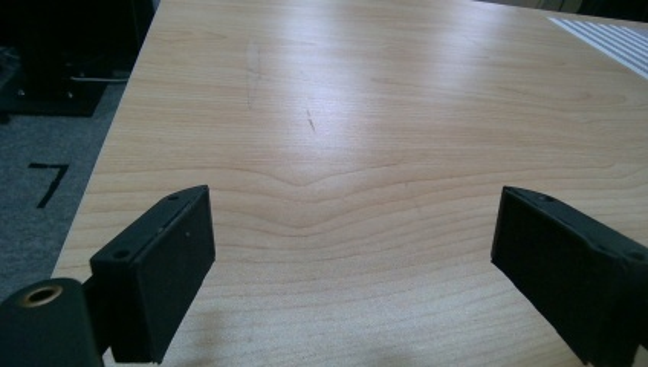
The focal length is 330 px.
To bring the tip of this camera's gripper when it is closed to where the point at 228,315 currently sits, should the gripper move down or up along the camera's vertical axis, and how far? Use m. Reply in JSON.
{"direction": "down", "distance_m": 0.039}

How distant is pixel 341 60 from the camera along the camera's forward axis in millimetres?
265

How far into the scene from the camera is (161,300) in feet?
0.228

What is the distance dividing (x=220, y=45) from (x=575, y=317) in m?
0.257

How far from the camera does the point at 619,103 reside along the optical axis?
30.0 cm

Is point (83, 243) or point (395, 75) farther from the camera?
point (395, 75)

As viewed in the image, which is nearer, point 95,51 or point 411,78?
point 411,78

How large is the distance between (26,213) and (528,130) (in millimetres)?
1053

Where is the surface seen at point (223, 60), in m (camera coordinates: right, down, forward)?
(-0.071, -0.087, 0.233)

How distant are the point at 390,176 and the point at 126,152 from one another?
0.133m

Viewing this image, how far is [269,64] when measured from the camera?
9.45 inches

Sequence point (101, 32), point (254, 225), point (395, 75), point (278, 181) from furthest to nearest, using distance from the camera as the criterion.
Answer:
point (101, 32)
point (395, 75)
point (278, 181)
point (254, 225)

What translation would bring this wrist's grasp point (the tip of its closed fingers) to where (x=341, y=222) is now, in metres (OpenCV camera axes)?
(-0.002, 0.010, 0.038)

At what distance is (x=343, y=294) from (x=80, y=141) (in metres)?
1.160

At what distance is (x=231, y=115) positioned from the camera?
19.2 centimetres

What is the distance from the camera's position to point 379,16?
352 mm

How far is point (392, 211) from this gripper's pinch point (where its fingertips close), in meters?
0.053

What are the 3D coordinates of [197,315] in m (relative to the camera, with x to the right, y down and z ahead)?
(-0.043, 0.045, 0.113)

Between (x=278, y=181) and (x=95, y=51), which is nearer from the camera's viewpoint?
(x=278, y=181)

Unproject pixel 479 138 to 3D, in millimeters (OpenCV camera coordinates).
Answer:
(103, -30, 219)

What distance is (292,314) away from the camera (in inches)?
4.69

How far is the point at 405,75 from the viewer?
26.5 cm

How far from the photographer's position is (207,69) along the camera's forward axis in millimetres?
221

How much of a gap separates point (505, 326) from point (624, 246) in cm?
8.0

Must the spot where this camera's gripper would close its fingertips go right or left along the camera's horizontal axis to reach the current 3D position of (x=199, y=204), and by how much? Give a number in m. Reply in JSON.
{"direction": "left", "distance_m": 0.043}

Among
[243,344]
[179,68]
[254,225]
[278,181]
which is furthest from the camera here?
[179,68]

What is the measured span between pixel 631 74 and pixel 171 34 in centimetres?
46.4
